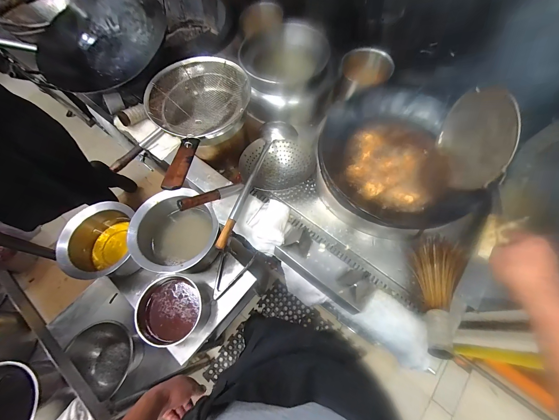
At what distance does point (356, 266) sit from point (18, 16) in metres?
1.54

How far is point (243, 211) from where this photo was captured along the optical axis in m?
0.68

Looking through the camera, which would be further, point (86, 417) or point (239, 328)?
point (239, 328)

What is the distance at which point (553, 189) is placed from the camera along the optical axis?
0.60 m

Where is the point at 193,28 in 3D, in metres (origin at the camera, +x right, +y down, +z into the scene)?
(-0.372, -0.782, 1.034)

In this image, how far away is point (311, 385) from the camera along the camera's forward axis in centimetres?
125.9

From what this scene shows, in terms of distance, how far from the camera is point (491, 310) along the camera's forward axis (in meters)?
0.56

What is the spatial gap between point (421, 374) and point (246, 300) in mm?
946

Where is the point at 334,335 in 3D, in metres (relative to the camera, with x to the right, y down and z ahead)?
(0.303, 0.688, 1.318)

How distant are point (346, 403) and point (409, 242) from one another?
103.3 centimetres

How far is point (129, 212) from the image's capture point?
0.86 metres

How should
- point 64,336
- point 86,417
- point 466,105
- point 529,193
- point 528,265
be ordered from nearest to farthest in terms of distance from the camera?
point 528,265, point 86,417, point 466,105, point 529,193, point 64,336

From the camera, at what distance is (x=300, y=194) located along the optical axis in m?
0.78

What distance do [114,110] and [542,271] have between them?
1.09m

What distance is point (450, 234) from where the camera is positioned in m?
0.65

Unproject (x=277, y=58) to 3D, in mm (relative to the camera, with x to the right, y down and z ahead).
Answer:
(-10, -541, 854)

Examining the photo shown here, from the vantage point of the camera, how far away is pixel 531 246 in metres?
0.35

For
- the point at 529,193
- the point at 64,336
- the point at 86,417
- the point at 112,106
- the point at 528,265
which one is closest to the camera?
the point at 528,265

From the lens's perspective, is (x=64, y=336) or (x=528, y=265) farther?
(x=64, y=336)

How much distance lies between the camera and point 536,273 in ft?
1.05

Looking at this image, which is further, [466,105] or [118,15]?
[118,15]

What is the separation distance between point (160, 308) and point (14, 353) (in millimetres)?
318
